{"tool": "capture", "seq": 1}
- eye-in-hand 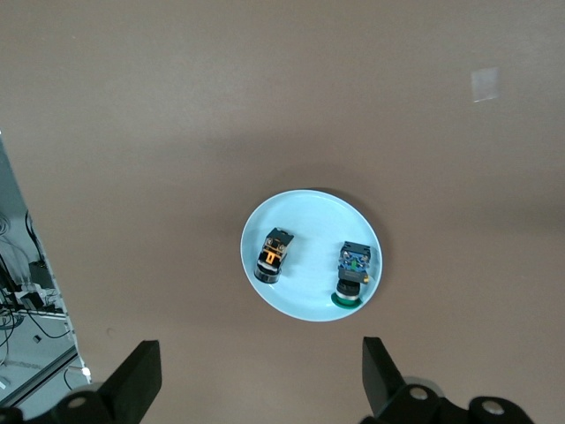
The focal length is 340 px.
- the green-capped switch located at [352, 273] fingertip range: 26.5 cm.
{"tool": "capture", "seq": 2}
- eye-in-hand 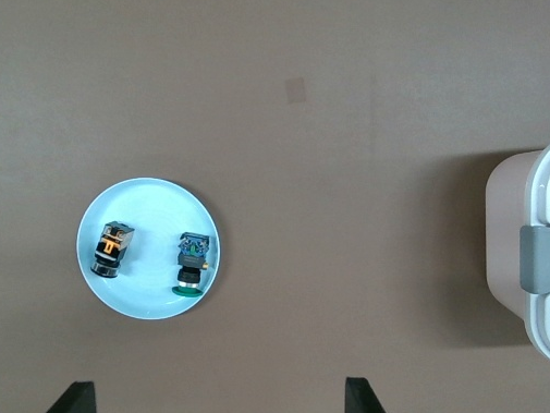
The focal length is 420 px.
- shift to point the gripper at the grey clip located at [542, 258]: Right by 27.9 cm; up by 1.5 cm.
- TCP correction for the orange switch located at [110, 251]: Left by 16.2 cm; up by 0.2 cm.
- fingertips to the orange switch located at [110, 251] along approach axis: 35.8 cm.
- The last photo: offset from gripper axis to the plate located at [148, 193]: Left by 12.0 cm; up by 7.3 cm.
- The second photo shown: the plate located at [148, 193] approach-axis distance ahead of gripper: 38.7 cm.
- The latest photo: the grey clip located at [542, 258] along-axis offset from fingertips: 22.2 cm.
